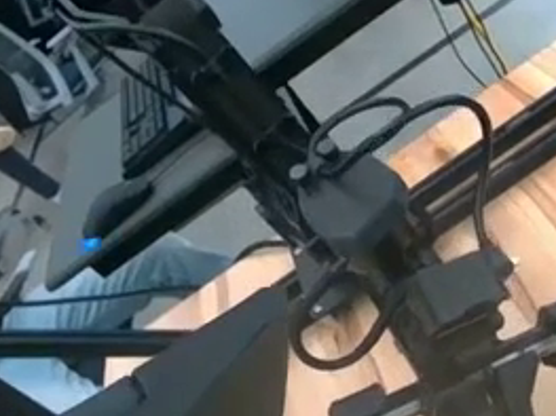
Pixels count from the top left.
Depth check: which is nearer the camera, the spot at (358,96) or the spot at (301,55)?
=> The spot at (301,55)
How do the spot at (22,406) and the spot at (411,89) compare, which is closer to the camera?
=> The spot at (22,406)
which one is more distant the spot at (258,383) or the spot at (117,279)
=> The spot at (117,279)
